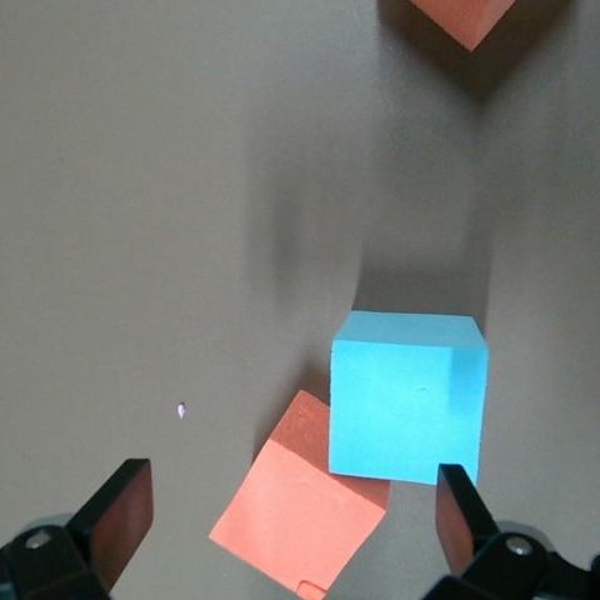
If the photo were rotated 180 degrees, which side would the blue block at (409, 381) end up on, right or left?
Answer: left
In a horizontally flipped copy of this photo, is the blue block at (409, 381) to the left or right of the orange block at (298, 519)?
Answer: left
